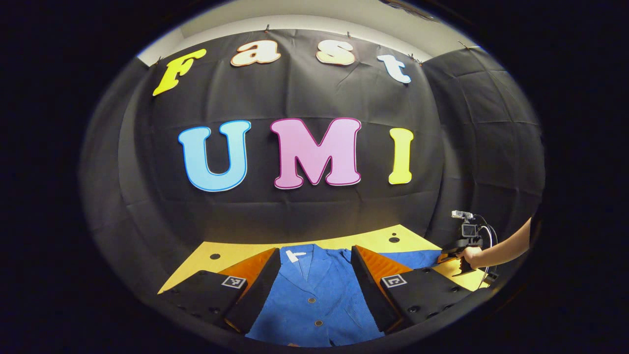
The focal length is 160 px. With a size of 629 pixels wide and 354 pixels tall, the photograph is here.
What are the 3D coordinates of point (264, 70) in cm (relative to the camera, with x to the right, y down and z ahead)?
(-19.2, -48.9, 44.0)

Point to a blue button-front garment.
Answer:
(314, 290)

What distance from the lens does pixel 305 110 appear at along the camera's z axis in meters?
0.515

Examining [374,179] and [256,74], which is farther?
[374,179]

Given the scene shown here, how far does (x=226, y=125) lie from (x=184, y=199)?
1.345ft

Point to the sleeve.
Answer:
[413,258]

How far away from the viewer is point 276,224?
2.028ft

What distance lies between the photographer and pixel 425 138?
621mm

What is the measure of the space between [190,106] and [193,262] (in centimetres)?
71.5

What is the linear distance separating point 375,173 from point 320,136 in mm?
286

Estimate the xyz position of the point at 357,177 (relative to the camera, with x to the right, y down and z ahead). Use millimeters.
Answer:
(177, -16, 611)

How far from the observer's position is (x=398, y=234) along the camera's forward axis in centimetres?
62.1

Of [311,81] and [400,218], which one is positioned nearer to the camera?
[311,81]

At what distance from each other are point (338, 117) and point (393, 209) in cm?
54.5

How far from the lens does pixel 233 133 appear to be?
19.07 inches

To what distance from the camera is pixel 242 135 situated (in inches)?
19.45

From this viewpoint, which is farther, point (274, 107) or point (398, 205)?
point (398, 205)

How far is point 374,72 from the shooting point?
0.513 meters

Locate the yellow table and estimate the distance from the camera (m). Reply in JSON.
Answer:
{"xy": [230, 250], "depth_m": 0.553}

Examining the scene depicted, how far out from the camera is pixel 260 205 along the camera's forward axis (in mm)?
580
